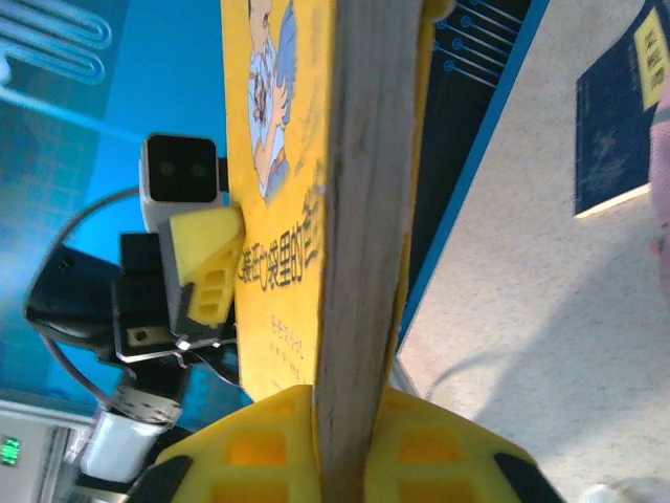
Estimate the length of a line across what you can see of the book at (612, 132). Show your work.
Actual size ≈ 19.9 cm
Opposite edges: (600, 210), (631, 23)
Apparent size = √((631 − 600)² + (210 − 23)²) = 190 px
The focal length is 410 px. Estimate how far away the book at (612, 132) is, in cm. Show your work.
Distance = focal length × actual size / apparent size = 410 × 19.9 / 190 = 42.9 cm
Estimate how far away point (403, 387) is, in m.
0.70
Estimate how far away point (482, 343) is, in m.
0.54
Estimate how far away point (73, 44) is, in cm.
68.8
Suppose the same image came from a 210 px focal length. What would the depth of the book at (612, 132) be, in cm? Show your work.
Distance = focal length × actual size / apparent size = 210 × 19.9 / 190 = 22.0 cm
